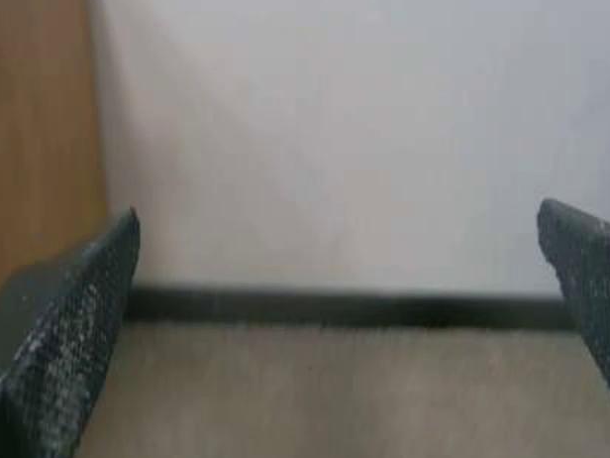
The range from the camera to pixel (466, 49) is 0.654 metres.
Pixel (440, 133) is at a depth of 0.698 metres.
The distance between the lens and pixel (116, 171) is 0.689 metres.
